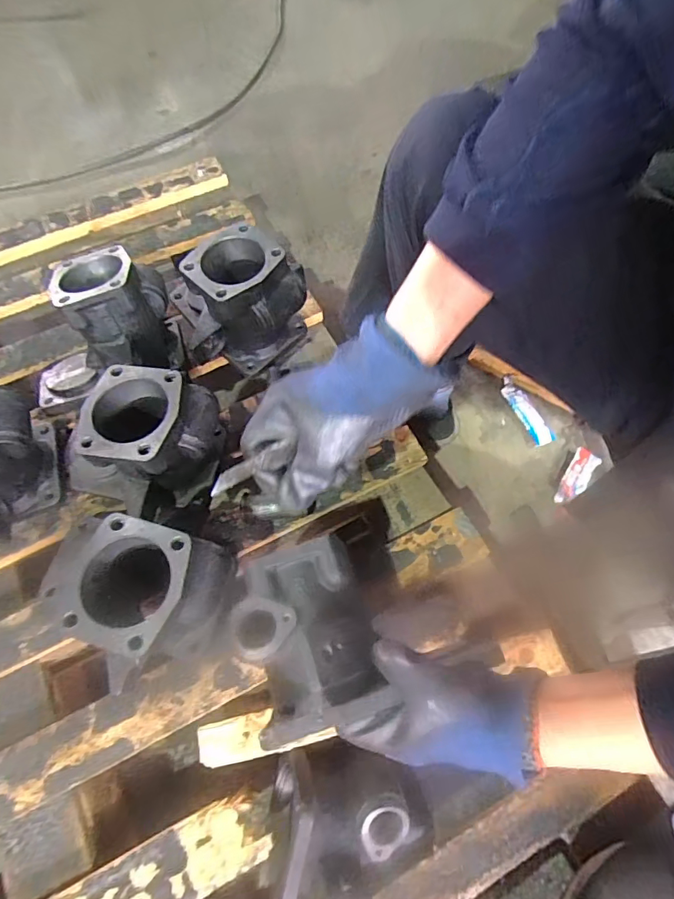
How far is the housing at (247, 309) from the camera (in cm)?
57.8
